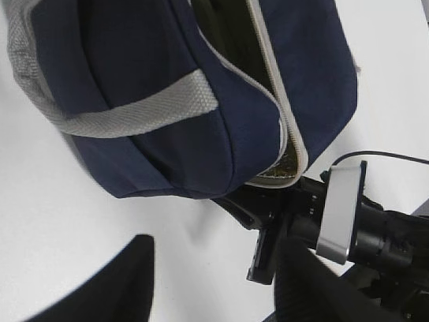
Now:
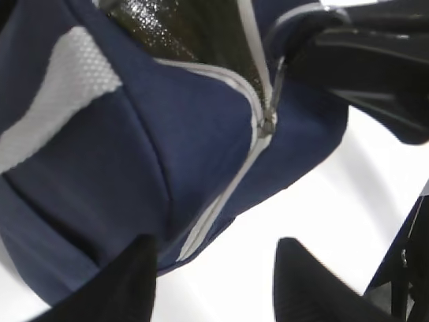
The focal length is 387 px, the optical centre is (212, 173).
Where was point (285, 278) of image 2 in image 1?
on the gripper
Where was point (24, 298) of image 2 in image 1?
[49, 182]
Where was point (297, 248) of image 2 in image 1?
on the gripper
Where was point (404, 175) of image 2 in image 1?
[412, 184]
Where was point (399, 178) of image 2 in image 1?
[405, 185]
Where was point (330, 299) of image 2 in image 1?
on the gripper
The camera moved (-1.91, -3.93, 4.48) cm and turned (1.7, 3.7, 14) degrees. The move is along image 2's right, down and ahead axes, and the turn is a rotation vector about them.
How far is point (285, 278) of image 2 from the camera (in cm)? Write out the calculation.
Same point in image 1: it moves with the camera, so can't triangulate
Estimated depth: about 10.5 cm
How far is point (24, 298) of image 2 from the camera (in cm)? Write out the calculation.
Same point in image 1: (49, 182)
Lens distortion: small
Without the rotation = (49, 182) rotated by (-1.7, -3.7, -14) degrees = (27, 237)
Disparity in y = 237 - 298 = -61 px
Pixels from centre = 237 - 173 = 64 px
Depth = (focal length * move down - pixels from centre * move ahead) / disparity = (387 * (-3.93) - 64 * 4.48) / (-61) = (-1520.91 - 286.72) / (-61) = -1807.63 / (-61) = 29.6 cm
